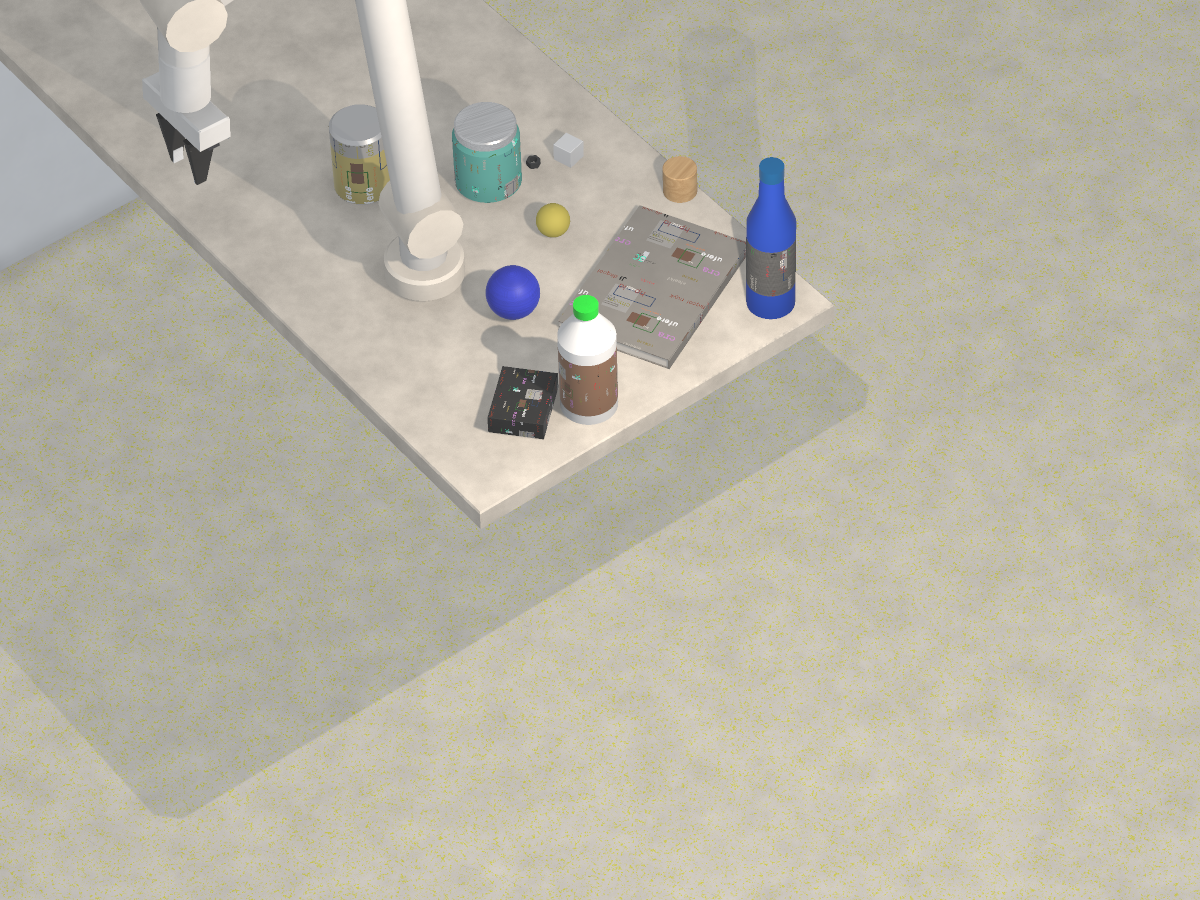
Please tell me the depth of the book near x=660, y=283 as seen from the camera.
[a] 26.72 m
[b] 2.53 m
[c] 5.56 m
[d] 12.19 m
[c] 5.56 m
Is the bottle near x=771, y=246 nearer to the point the photo was taken from than the point at x=920, y=167?
[a] No
[b] Yes
[b] Yes
Compute the depth of the box near x=522, y=402 in camera coordinates.
[a] 2.80 m
[b] 5.41 m
[b] 5.41 m
Roughly how far is the box near x=522, y=402 from the book near x=660, y=283 in the actual scene?
[a] 0.26 m
[b] 0.16 m
[c] 0.45 m
[a] 0.26 m
how far apart the bottle near x=771, y=246 and the point at x=990, y=801
[a] 0.88 m
[b] 0.44 m
[a] 0.88 m
what is distance of the point at x=610, y=366 to the camera
[a] 12.01 m
[b] 3.59 m
[c] 8.03 m
[d] 5.37 m
[d] 5.37 m
Judge whether the point at x=1090, y=534 lies more than 10 m away from the camera.
[a] Yes
[b] No
[b] No
